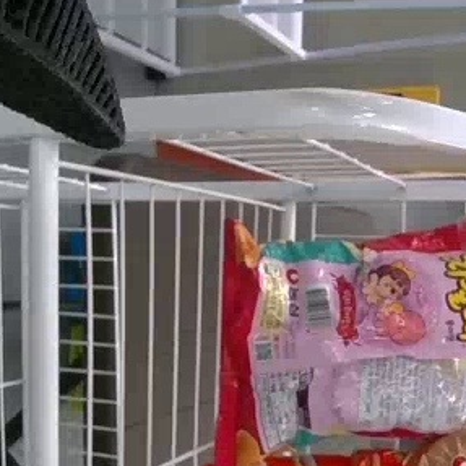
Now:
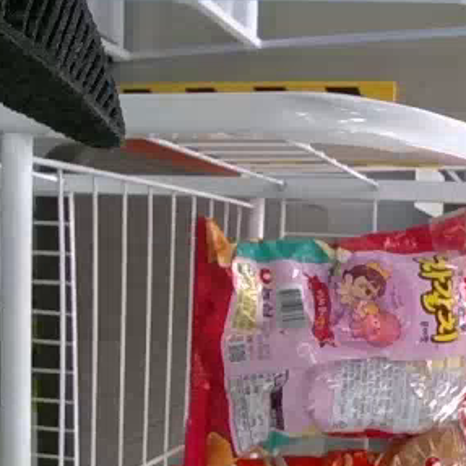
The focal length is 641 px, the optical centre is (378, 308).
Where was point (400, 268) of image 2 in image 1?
[425, 267]
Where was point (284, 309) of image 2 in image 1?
[311, 308]
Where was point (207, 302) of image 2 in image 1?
[235, 302]
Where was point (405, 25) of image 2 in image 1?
[448, 30]
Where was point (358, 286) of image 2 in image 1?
[383, 285]
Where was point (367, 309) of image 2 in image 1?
[392, 308]
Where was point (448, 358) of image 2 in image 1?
out of view
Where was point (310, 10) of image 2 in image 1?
[355, 20]
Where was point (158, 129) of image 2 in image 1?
[167, 128]
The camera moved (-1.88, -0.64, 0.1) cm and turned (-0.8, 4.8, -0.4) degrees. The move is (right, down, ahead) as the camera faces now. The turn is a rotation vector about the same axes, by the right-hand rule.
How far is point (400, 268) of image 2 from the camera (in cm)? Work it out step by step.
Same point in image 1: (425, 267)
Lens distortion: small
Without the rotation = (425, 267) rotated by (0.8, -4.8, 0.4) degrees = (372, 258)
Disparity in x = 372 - 400 = -28 px
Pixels from centre = 372 - 378 = -6 px
Depth = (focal length * move right - pixels from centre * move ahead) / disparity = (641 * (-1.88) - (-6) * 0.1) / (-28) = (-1205.08 - (-0.6)) / (-28) = -1204.48 / (-28) = 43.0 cm
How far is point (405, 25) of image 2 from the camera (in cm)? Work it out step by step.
Same point in image 1: (448, 30)
Lens distortion: small
Without the rotation = (448, 30) rotated by (0.8, -4.8, 0.4) degrees = (396, 21)
Disparity in x = 396 - 405 = -9 px, too small to triangulate
Depth: about 147.8 cm
